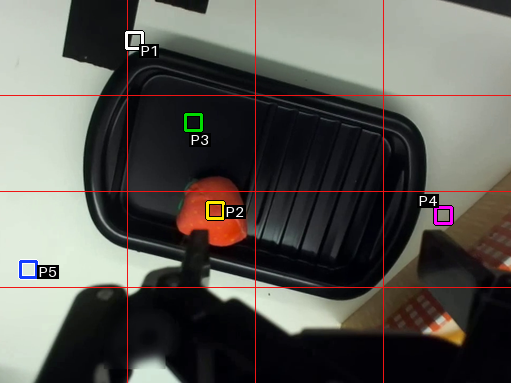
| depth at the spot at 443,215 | 33.9 cm |
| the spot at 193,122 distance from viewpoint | 31.1 cm |
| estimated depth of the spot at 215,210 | 27.8 cm |
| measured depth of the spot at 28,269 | 33.9 cm |
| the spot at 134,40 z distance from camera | 29.8 cm |
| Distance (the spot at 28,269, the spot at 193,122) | 19.9 cm |
